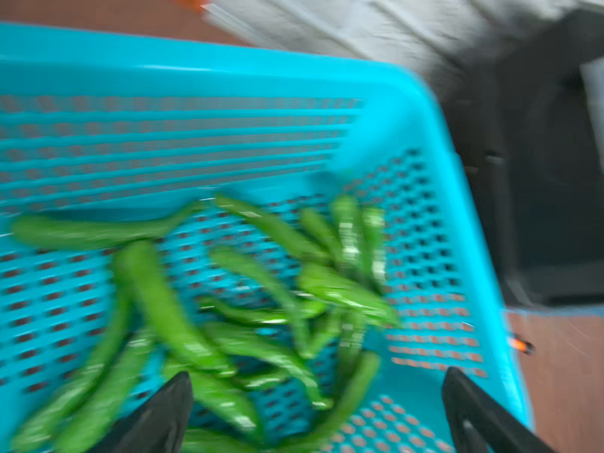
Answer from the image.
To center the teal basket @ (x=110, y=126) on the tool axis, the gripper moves 10 centimetres to the left and 7 centimetres up.
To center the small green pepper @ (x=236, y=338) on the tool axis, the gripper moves 6 centimetres to the left and 5 centimetres down.
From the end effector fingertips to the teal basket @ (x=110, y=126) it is 14 centimetres.
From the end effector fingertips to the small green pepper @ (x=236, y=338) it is 9 centimetres.
